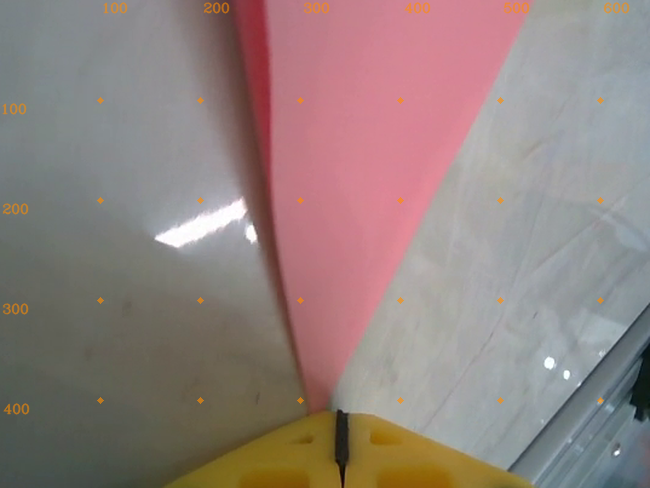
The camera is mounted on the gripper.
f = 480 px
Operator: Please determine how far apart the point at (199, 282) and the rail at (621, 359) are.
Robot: Around 26.6 cm, point to point.
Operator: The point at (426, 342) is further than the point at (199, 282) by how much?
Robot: The point at (426, 342) is 4.4 cm farther back.
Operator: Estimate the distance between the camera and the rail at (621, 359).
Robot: Maybe 25.1 cm.
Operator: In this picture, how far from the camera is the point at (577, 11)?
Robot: 10.2 cm.
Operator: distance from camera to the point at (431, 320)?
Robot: 10.4 cm.
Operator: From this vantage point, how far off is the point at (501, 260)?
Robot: 11.7 cm from the camera.
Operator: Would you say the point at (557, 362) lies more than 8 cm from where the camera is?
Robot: Yep
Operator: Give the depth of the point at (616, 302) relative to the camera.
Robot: 20.2 cm.
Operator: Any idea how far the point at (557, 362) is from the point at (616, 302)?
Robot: Roughly 5.1 cm in a straight line.
